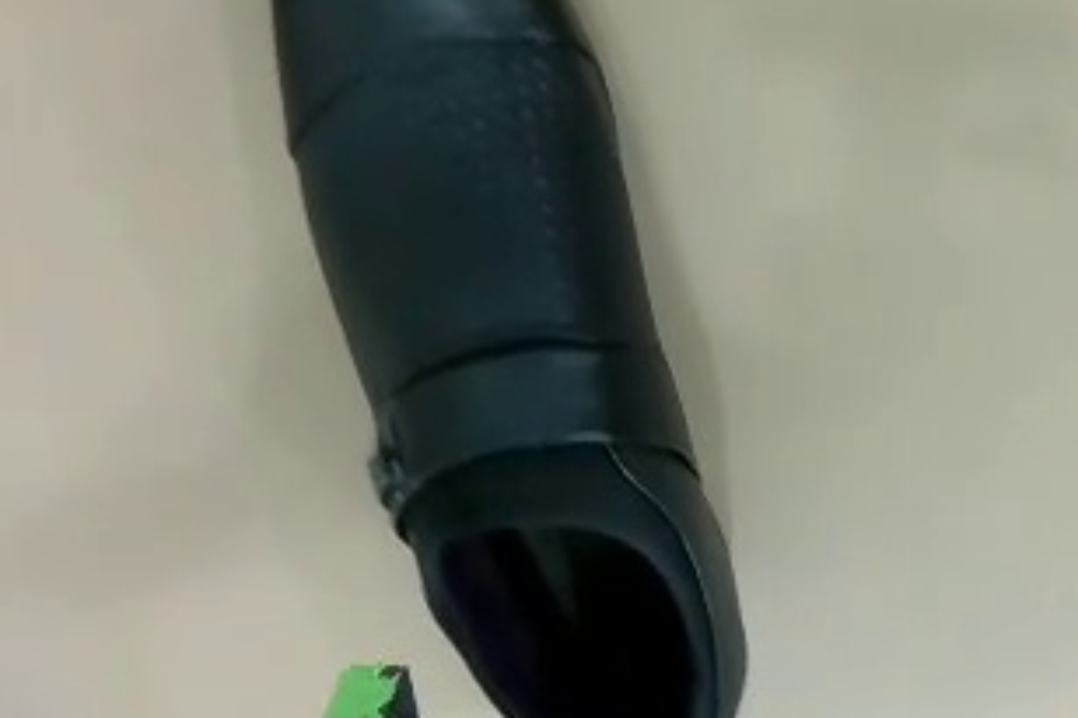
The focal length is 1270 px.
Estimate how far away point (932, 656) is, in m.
0.405
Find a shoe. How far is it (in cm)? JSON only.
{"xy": [453, 134], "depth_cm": 28.9}
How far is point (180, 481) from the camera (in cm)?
38.9
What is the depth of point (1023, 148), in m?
0.342
